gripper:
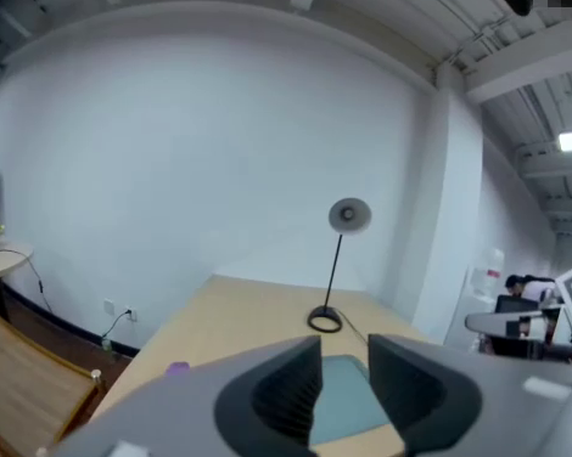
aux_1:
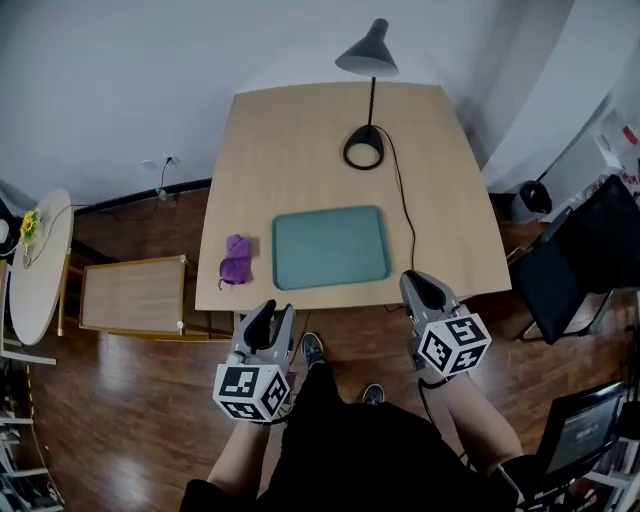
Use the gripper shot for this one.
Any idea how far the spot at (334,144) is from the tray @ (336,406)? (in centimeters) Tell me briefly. About 121.8 cm apart.
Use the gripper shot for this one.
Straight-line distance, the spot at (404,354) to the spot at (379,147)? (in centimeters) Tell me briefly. About 131.7 cm.
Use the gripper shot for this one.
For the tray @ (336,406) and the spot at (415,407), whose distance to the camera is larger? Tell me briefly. The tray @ (336,406), by depth.
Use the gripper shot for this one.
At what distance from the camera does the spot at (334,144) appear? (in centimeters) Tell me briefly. It's 105.7 cm away.
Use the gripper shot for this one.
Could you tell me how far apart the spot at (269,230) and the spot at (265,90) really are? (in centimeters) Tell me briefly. Just about 85.6 cm.
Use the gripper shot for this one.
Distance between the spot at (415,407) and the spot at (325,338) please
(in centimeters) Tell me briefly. It's about 61.8 cm.
